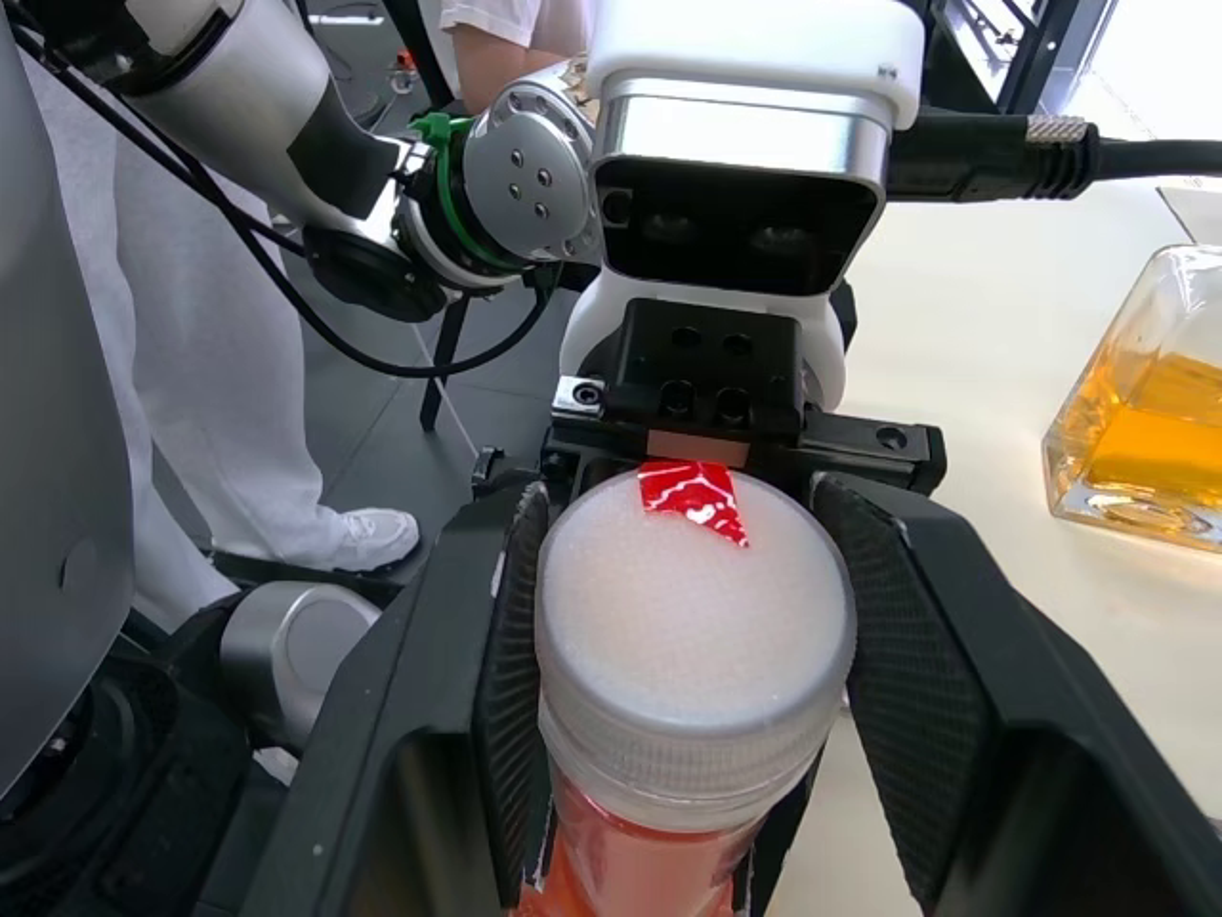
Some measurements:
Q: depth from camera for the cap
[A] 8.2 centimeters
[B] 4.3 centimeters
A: [A] 8.2 centimeters
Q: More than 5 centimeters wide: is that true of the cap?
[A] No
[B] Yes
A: [A] No
